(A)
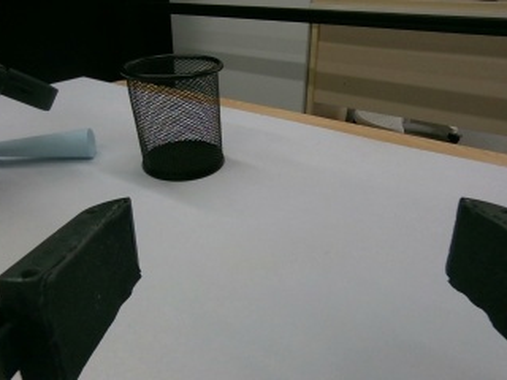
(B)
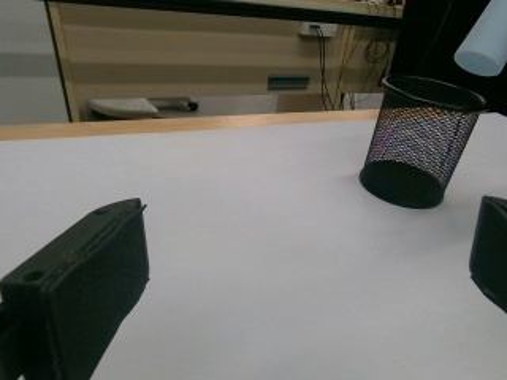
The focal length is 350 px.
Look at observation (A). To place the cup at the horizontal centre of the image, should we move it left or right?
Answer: right
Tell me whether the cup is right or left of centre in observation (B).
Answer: right
